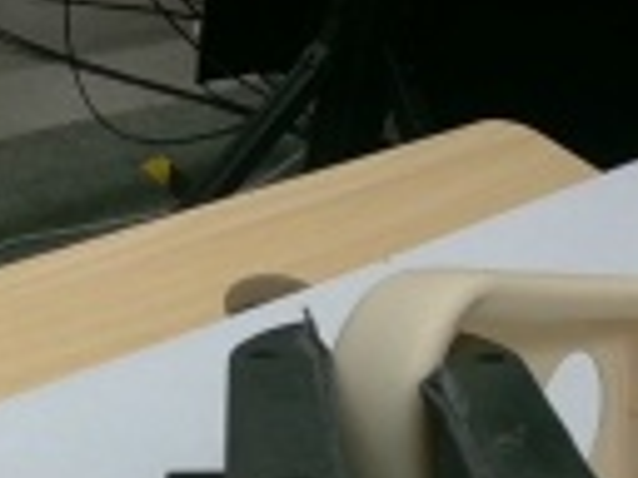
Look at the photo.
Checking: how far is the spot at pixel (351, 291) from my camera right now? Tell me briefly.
Around 49 centimeters.
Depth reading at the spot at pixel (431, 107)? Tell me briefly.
Close to 155 centimeters.
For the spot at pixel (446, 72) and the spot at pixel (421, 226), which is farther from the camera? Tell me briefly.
The spot at pixel (446, 72).
